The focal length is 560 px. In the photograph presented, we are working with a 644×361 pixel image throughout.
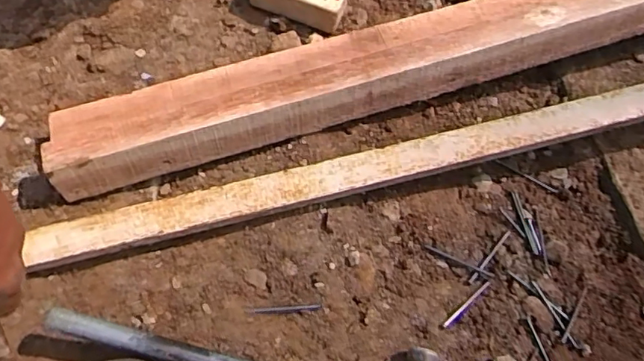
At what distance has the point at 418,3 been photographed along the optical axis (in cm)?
74.5

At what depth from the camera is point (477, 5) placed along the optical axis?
0.655 metres

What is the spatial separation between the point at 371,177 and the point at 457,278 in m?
0.137

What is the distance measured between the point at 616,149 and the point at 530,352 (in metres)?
0.274

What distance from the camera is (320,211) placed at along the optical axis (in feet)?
1.844

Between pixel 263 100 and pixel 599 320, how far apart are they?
403 millimetres

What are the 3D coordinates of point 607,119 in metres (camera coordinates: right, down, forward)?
(0.294, -0.063, 0.578)

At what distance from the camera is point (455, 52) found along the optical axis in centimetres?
58.3

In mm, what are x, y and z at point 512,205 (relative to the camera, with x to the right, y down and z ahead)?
(208, 27, 612)

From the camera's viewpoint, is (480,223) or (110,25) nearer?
(480,223)

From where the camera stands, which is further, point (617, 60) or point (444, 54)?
point (617, 60)

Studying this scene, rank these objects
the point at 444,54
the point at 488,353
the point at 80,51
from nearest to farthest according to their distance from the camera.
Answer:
1. the point at 488,353
2. the point at 444,54
3. the point at 80,51

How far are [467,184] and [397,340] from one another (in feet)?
0.631

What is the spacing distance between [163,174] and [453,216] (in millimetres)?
309

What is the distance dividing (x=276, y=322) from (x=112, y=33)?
0.397m

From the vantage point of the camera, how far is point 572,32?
0.619 m

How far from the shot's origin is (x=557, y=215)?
2.032ft

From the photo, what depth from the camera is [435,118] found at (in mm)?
642

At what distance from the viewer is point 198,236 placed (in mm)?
556

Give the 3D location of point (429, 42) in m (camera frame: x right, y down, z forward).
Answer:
(0.113, -0.146, 0.591)

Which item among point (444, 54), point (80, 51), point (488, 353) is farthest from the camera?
point (80, 51)

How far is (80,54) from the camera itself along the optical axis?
0.662 meters

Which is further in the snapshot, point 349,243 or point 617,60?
point 617,60
